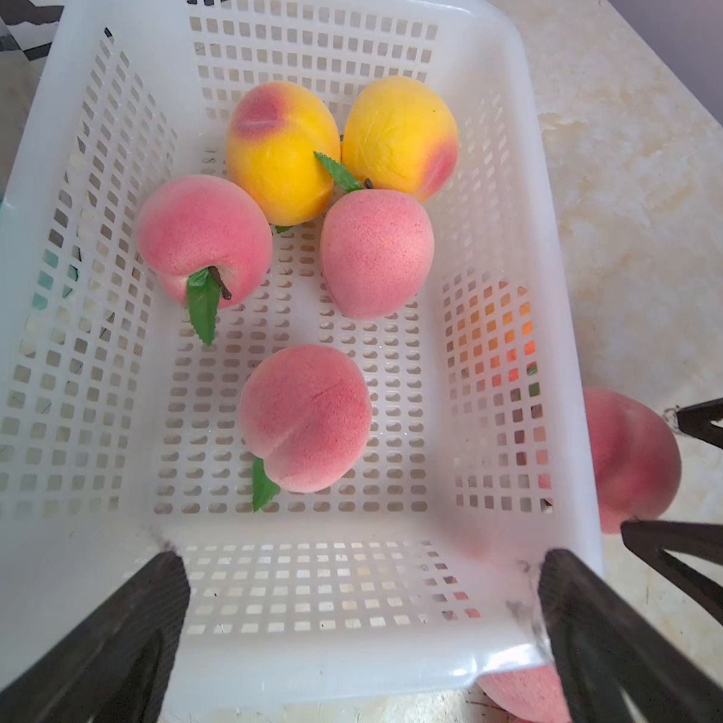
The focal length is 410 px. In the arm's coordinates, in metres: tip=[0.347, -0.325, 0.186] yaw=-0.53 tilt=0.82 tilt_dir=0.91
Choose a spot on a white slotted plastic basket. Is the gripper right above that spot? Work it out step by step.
White slotted plastic basket: at (364, 591)
Going straight down, the gripper lands at: (322, 534)
Gap right in the picture ≈ 0.017 m
Gap up in the picture ≈ -0.020 m
Picture right, in the arm's axes = (cos(yaw), sin(yaw)) = (cos(-0.53), sin(-0.53)) = (0.863, -0.506)
Picture up, in the arm's axes = (-sin(yaw), cos(yaw)) = (0.506, 0.863)
Move = gap right × picture right + gap up × picture up = 0.017 × (0.863, -0.506) + (-0.020) × (0.506, 0.863) = (0.005, -0.026) m
Goal = tip + move = (0.347, -0.325) + (0.005, -0.026) = (0.352, -0.351) m
Length of the move = √(0.005² + (-0.026)²) = 0.026 m
Lined up (within 0.02 m)? 0.026 ≥ 0.02, so no
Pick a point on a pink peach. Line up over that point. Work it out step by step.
Pink peach: at (303, 405)
Going straight down, the gripper lands at: (322, 534)
Gap right in the picture ≈ -0.013 m
Gap up in the picture ≈ 0.056 m
Picture right, in the arm's axes = (cos(yaw), sin(yaw)) = (cos(-0.53), sin(-0.53)) = (0.863, -0.506)
Picture up, in the arm's axes = (-sin(yaw), cos(yaw)) = (0.506, 0.863)
Move = gap right × picture right + gap up × picture up = -0.013 × (0.863, -0.506) + 0.056 × (0.506, 0.863) = (0.017, 0.055) m
Goal = tip + move = (0.347, -0.325) + (0.017, 0.055) = (0.364, -0.270) m
Length of the move = √(0.017² + 0.055²) = 0.058 m
Lined up before moving (within 0.02 m)? 0.058 ≥ 0.02, so no
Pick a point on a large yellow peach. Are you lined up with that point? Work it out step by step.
Large yellow peach: at (284, 126)
Going straight down, the gripper lands at: (322, 534)
Gap right in the picture ≈ -0.031 m
Gap up in the picture ≈ 0.213 m
Picture right, in the arm's axes = (cos(yaw), sin(yaw)) = (cos(-0.53), sin(-0.53)) = (0.863, -0.506)
Picture up, in the arm's axes = (-sin(yaw), cos(yaw)) = (0.506, 0.863)
Move = gap right × picture right + gap up × picture up = -0.031 × (0.863, -0.506) + 0.213 × (0.506, 0.863) = (0.081, 0.200) m
Goal = tip + move = (0.347, -0.325) + (0.081, 0.200) = (0.428, -0.125) m
Length of the move = √(0.081² + 0.200²) = 0.216 m
Lined up (within 0.02 m)? 0.216 ≥ 0.02, so no
